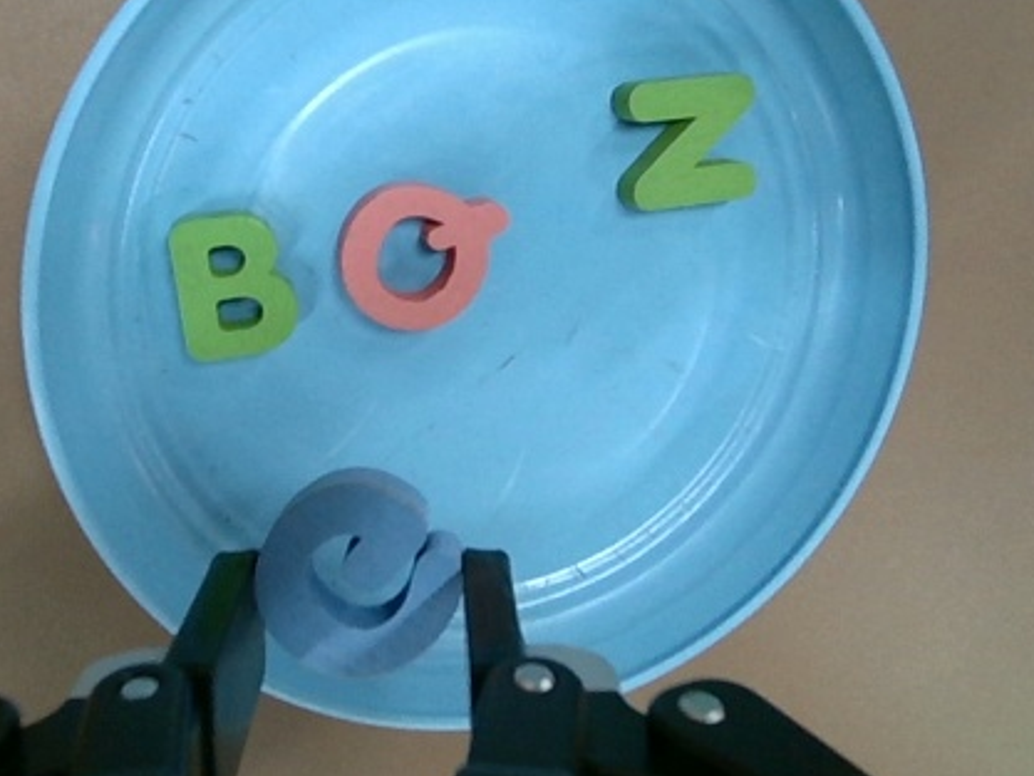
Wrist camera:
Along the camera's axes, how far is it from the green letter seen at column 236, row 301 to the blue plate seen at column 650, row 412 in each of left/right, up/down and forward/back? In meters, please. Round it.
right 0.10 m; down 0.03 m; forward 0.03 m

Is the green letter slimmer than 0.043 m? Return a boolean.
true

